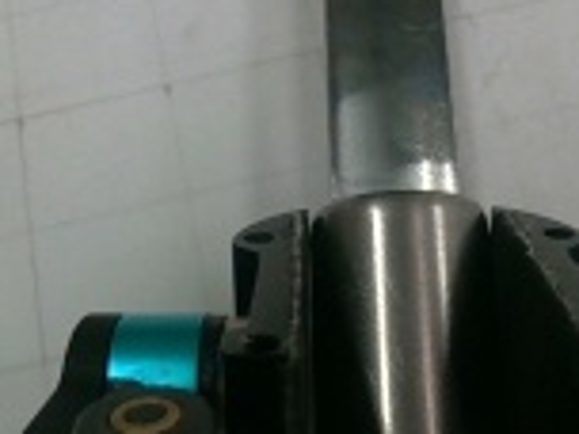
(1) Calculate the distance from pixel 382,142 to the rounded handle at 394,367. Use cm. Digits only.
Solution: 2.8
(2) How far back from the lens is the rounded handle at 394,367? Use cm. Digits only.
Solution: 8.3
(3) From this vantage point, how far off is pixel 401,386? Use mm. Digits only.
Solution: 83
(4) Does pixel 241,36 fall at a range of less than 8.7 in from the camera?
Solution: yes
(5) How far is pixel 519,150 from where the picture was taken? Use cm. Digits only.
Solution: 12.2
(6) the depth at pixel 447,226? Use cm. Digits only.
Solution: 8.9
